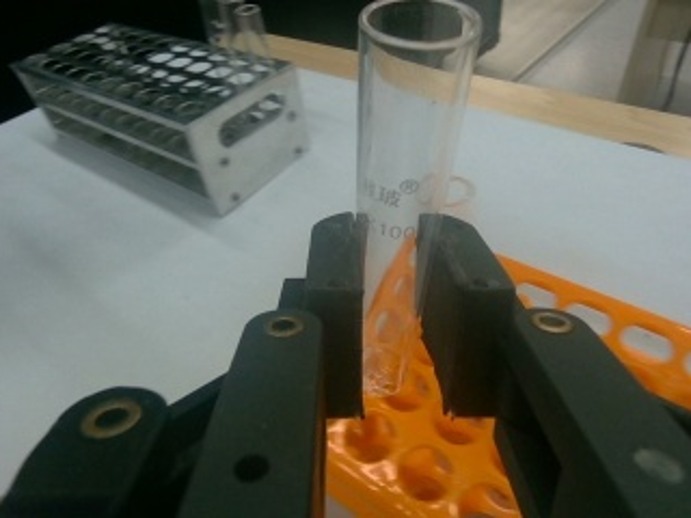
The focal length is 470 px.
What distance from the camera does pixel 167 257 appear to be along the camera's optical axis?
318 mm

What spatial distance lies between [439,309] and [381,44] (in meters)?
0.046

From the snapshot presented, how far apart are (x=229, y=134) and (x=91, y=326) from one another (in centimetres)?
15.2

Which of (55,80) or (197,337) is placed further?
(55,80)

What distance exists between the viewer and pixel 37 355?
0.270 metres

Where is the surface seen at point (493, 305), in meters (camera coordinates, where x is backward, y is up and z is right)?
(-0.077, -0.008, 0.024)

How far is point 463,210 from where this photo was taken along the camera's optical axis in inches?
12.47

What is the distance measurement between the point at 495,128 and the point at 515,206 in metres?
0.102

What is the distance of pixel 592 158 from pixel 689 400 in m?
0.229

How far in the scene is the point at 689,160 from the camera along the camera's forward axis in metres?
0.357

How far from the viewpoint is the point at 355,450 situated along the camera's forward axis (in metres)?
0.163

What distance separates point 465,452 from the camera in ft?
0.512

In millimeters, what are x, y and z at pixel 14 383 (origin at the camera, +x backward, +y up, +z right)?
(-258, -68, -181)

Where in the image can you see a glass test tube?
(407, 162)

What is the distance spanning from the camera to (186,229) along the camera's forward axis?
336 mm

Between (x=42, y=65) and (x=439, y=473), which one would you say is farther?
(x=42, y=65)

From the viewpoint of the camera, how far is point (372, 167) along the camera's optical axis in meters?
0.075

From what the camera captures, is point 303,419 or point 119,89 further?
point 119,89
